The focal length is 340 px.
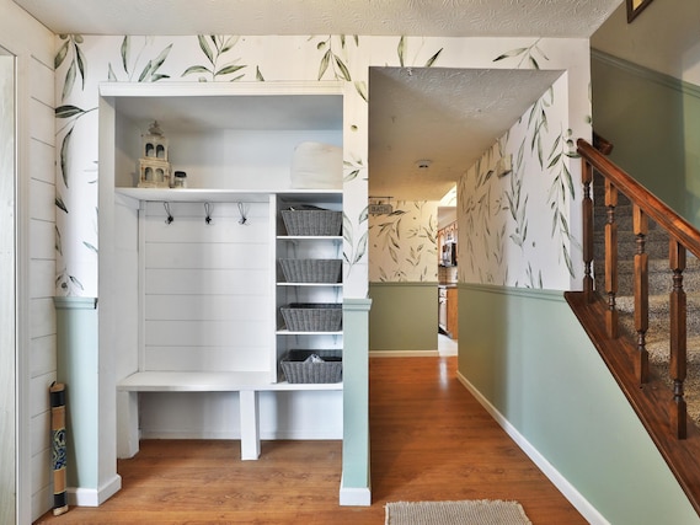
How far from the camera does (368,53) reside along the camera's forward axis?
1605 mm

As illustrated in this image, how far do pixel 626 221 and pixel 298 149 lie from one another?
2029mm

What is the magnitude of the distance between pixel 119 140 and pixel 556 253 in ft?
8.29

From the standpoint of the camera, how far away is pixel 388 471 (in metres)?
1.86

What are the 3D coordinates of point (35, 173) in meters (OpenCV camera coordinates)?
(-1.41, -0.40, 1.57)

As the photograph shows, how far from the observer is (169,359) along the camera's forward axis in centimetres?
214

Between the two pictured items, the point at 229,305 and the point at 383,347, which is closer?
the point at 229,305

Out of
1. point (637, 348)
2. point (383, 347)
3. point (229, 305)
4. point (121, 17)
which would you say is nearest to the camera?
point (637, 348)

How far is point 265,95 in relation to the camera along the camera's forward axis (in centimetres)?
166

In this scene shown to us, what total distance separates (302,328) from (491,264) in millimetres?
1630

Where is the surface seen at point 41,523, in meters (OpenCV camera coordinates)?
(-1.36, 1.15, 1.55)

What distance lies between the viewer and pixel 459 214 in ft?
11.6

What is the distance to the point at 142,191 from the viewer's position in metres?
1.89

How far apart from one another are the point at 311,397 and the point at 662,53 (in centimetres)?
325

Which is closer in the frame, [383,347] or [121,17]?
[121,17]

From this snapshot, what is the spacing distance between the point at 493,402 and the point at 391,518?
55.3 inches

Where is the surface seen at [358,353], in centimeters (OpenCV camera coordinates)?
(4, 44, 163)

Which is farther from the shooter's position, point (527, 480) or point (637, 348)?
point (527, 480)

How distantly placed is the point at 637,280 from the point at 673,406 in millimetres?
431

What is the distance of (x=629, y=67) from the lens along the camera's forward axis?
2.40 meters

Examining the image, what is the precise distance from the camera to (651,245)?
1.95m

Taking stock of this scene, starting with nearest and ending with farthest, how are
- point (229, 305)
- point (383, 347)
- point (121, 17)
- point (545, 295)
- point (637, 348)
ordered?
point (637, 348), point (121, 17), point (545, 295), point (229, 305), point (383, 347)

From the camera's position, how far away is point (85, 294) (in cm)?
166
